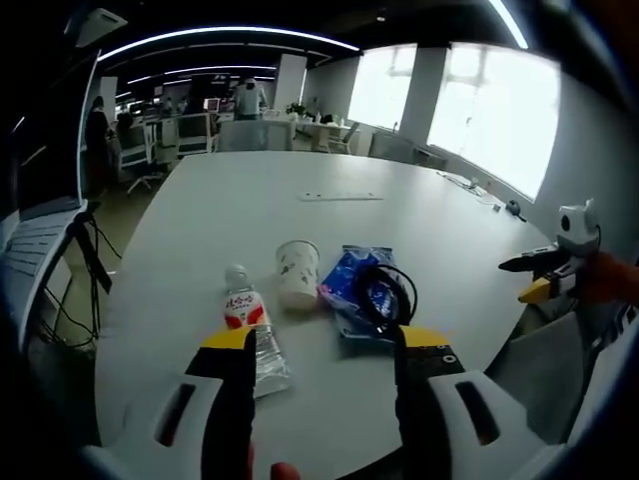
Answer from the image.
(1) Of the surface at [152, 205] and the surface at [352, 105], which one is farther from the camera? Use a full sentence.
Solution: Of the surface at [352, 105] and the surface at [152, 205], the one sitting further away is the surface at [352, 105].
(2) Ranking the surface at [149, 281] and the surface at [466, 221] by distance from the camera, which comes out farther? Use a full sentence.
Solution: Checking the surface at [149, 281] against the surface at [466, 221], the farther from the camera turns out to be the surface at [466, 221].
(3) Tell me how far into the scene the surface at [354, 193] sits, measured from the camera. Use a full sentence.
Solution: The z-distance from the camera to the surface at [354, 193] is 68.3 cm.
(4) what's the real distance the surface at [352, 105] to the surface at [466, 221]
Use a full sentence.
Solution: The direct distance between the surface at [352, 105] and the surface at [466, 221] works out to 452.2 cm.
